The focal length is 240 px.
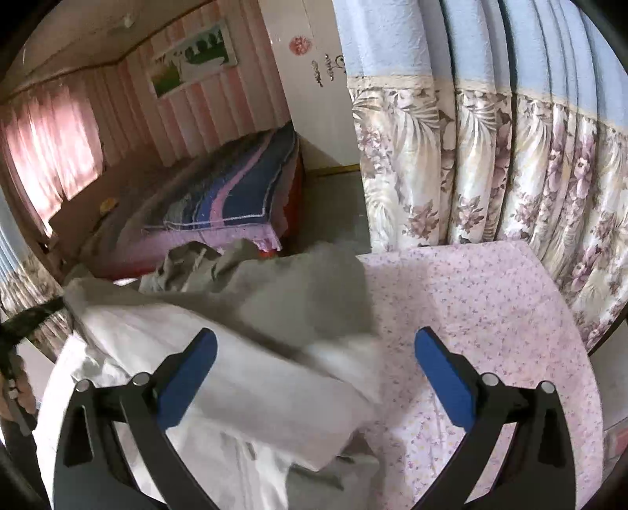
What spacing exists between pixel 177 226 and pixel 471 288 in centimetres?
140.8

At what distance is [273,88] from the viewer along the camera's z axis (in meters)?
2.32

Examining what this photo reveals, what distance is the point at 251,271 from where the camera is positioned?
0.32 m

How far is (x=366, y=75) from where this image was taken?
9.51 inches

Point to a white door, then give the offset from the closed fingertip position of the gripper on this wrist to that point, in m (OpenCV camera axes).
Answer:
(314, 98), offset (-0.011, -1.543, 1.790)

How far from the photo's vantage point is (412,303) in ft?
0.88

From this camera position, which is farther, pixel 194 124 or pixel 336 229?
pixel 194 124

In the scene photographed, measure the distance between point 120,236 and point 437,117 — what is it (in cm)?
198.1

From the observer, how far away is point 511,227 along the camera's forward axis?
30.8 cm

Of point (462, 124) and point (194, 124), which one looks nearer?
point (462, 124)

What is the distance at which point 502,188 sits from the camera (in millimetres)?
275

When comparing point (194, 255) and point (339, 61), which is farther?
point (339, 61)

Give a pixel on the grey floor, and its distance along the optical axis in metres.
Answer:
(333,212), 1.869 metres

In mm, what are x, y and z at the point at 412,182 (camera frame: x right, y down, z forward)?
(122, -95, 275)

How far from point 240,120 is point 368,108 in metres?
2.96

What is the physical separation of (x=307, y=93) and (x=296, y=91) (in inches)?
4.56

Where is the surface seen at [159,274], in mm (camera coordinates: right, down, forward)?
(-279, 30, 368)

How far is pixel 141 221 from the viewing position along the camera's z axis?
1403 mm

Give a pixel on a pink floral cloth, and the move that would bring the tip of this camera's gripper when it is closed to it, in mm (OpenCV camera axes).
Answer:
(490, 314), offset (205, 29, 94)

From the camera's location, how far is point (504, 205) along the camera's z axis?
304 millimetres
